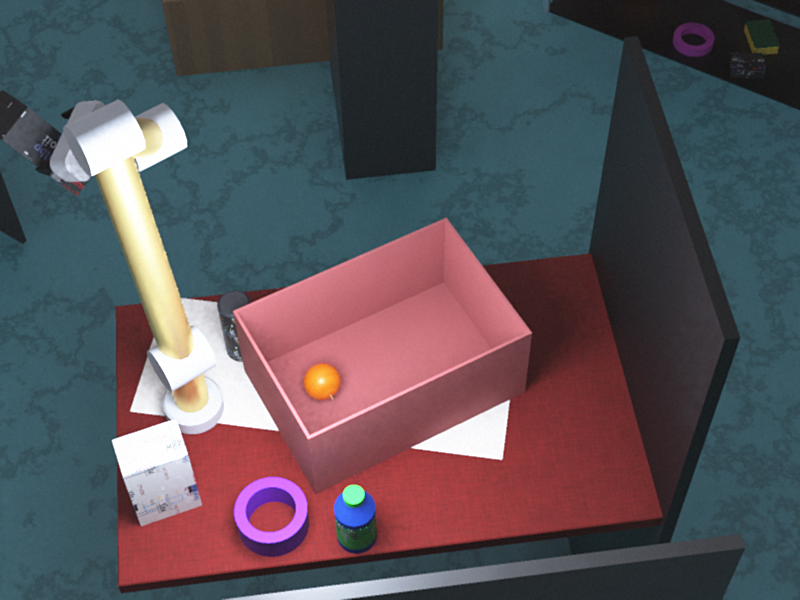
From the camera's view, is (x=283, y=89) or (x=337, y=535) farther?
(x=283, y=89)

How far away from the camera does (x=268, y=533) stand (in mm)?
1984

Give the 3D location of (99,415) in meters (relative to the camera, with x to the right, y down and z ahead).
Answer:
(-0.692, 0.266, 3.093)

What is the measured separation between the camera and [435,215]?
11.262 feet

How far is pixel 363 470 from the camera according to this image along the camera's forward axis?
2.095 meters

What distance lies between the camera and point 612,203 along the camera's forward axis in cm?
214.3

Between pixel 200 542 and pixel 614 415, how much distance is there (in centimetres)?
68.1

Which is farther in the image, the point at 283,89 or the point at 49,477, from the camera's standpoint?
the point at 283,89

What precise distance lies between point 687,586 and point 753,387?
140.6 centimetres

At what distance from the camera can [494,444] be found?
2123 mm

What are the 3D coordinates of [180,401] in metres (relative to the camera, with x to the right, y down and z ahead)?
(-0.343, 0.159, 2.099)

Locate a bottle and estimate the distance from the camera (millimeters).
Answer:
(355, 520), 1938 millimeters

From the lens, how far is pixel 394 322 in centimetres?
226.0

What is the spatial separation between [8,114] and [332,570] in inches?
50.58

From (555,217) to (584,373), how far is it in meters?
1.272

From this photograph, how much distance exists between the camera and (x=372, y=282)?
2.198 m

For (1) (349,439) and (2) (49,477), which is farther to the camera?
(2) (49,477)

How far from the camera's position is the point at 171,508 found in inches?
80.22
